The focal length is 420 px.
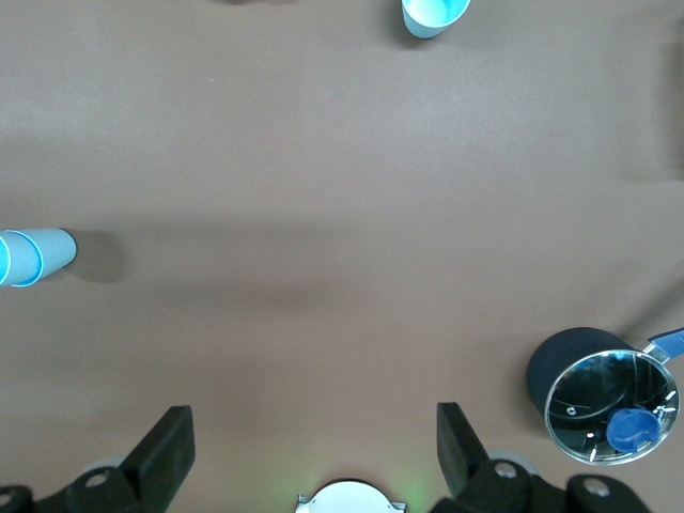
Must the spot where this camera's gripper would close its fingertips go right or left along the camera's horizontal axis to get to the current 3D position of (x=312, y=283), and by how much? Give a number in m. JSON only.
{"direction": "left", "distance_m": 0.036}

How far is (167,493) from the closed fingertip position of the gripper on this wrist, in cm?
5.9

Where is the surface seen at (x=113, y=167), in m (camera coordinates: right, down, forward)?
(-0.330, -0.130, 0.587)

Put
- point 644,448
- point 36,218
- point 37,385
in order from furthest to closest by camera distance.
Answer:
point 37,385 > point 36,218 > point 644,448

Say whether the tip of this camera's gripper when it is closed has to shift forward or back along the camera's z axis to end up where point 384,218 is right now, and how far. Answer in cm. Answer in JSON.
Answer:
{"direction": "forward", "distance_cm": 41.9}

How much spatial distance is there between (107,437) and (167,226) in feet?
1.28

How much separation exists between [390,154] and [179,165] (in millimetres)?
297

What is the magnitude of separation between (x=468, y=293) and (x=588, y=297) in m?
0.17

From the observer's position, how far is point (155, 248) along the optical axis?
2.006ft

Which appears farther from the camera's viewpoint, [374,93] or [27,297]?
[27,297]

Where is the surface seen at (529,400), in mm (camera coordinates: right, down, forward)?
(286, 220, 636)

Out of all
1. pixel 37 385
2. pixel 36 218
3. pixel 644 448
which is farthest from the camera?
pixel 37 385

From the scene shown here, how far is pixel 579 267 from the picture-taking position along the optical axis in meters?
0.58

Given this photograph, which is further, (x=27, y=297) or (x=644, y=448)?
(x=27, y=297)

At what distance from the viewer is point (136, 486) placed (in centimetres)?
11.1

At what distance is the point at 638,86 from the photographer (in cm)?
52.6

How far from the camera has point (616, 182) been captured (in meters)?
0.56

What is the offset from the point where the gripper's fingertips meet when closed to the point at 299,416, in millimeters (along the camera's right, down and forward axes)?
(-61, 194, 499)

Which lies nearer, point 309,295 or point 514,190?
point 514,190

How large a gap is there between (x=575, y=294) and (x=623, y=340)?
10.5 cm

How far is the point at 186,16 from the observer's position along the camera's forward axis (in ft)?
1.76

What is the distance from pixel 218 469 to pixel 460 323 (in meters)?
0.47

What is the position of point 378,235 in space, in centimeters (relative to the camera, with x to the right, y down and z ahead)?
(4.8, -3.2, 58.9)

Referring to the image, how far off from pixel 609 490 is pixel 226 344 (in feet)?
1.99

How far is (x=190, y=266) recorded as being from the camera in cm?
61.5

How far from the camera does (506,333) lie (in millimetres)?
613

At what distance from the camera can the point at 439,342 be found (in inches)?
24.48
